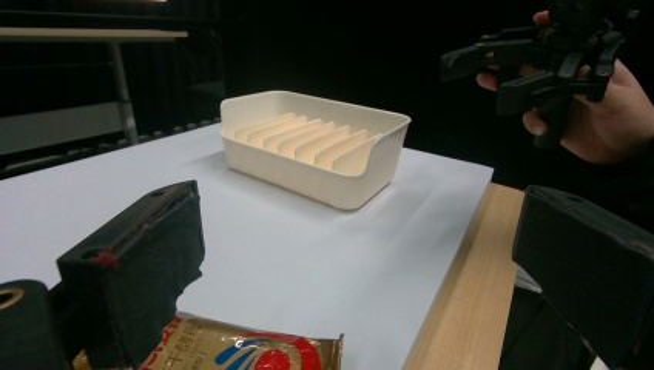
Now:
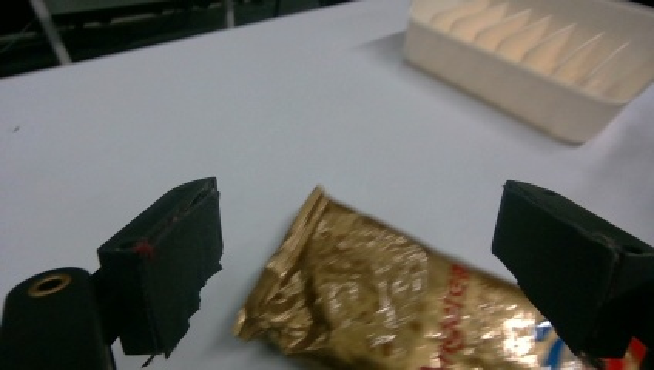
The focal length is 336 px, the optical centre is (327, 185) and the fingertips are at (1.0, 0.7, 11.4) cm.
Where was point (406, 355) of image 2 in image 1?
out of view
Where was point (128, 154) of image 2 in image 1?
out of view
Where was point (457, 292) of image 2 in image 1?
[163, 339]
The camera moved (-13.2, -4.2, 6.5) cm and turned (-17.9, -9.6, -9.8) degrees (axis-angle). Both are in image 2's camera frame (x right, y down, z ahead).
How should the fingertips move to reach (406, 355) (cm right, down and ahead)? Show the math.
Match in image 1: out of view, so can't triangulate
Depth ≈ 13.8 cm
Right of the camera = (x - centre x) · depth / focal length = (406 - 327) · 13.8 / 336 = 3.2 cm
Down from the camera = (y - centre y) · depth / focal length = (355 - 185) · 13.8 / 336 = 7.0 cm
Offset = (right, down, depth) - fingertips = (3.2, 7.0, 13.8) - (1.0, 0.7, 11.4) = (2.2, 6.3, 2.4) cm
Is that point where the fingertips would close? no
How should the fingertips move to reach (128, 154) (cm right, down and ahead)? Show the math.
Match in image 1: out of view, so can't triangulate
Depth ≈ 23.8 cm
Right of the camera = (x - centre x) · depth / focal length = (128 - 327) · 23.8 / 336 = -14.1 cm
Down from the camera = (y - centre y) · depth / focal length = (154 - 185) · 23.8 / 336 = -2.2 cm
Offset = (right, down, depth) - fingertips = (-14.1, -2.2, 23.8) - (1.0, 0.7, 11.4) = (-15.1, -2.9, 12.4) cm
Is that point where the fingertips would close? no
